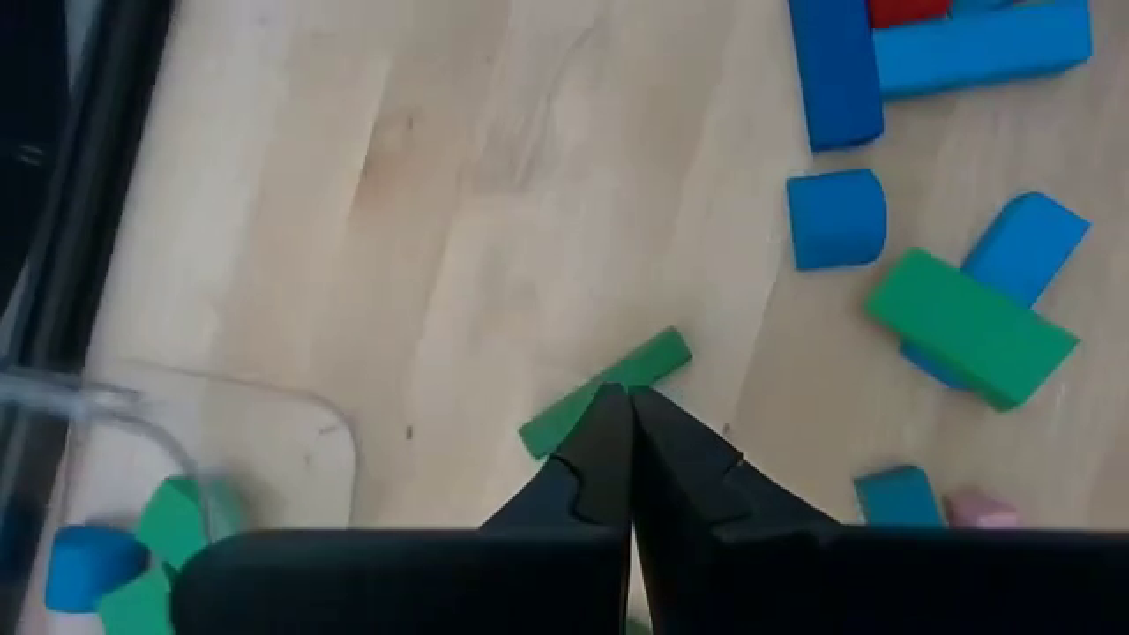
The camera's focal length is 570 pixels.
Judging by eye, the small blue block at x=837, y=201 is 219 mm from the camera.
The width across the green block at x=985, y=336 works out to 31 mm.
The small blue block at x=837, y=201 has a width of 35 mm.
The distance between the lens and the green block at x=985, y=336 is 200 mm.
